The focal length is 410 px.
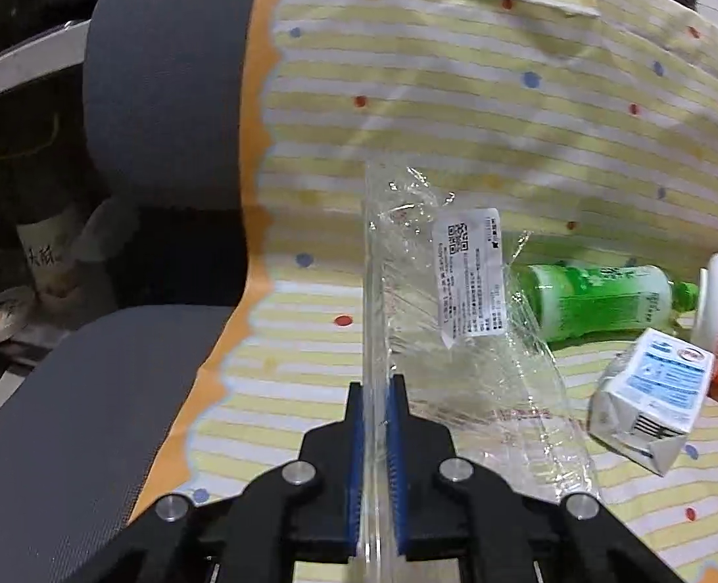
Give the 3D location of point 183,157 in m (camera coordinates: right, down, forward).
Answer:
(-0.153, -0.116, 0.315)

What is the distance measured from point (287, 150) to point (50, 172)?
0.895 meters

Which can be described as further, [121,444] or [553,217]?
[553,217]

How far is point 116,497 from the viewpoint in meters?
0.178

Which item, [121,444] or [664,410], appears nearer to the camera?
[664,410]

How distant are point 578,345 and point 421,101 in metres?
0.245

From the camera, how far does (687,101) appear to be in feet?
0.845

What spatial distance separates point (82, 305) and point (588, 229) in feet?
3.400

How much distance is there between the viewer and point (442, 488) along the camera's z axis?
0.072 meters

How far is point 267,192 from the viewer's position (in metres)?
0.336

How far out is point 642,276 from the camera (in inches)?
11.92

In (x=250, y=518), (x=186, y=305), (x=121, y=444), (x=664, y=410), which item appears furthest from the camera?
(x=186, y=305)

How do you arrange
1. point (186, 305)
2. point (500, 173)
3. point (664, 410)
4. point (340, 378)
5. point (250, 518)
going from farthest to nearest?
point (186, 305) > point (500, 173) > point (340, 378) > point (664, 410) > point (250, 518)

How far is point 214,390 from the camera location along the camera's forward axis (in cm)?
26.3

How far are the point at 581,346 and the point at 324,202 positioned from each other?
257 millimetres

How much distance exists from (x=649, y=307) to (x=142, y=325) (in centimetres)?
44.9

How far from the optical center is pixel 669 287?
0.962ft

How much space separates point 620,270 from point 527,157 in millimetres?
134

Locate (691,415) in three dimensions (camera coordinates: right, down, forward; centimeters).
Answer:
(20.0, 7.4, 17.5)

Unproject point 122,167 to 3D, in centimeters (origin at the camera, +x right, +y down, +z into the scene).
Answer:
(-21.8, -11.3, 31.5)

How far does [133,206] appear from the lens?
0.346 m

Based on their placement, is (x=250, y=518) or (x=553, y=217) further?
(x=553, y=217)

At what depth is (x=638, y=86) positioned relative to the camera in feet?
0.851
